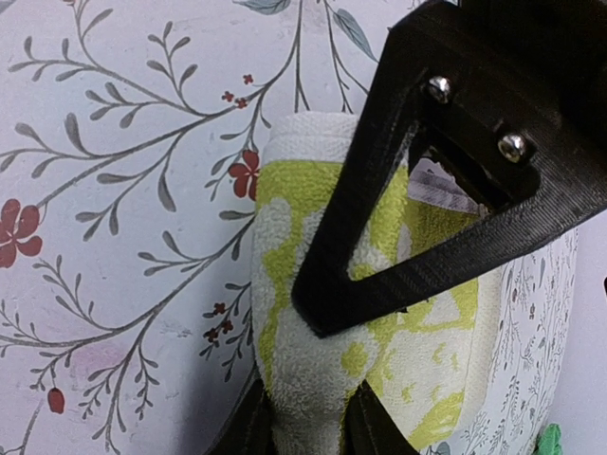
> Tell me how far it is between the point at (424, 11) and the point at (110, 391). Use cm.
13.2 cm
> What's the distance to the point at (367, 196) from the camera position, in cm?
7.2 cm
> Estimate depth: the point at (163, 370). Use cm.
8.3 cm
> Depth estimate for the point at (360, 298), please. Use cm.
7.2 cm
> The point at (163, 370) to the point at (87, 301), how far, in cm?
3.0 cm
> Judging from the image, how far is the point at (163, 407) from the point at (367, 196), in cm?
8.5 cm
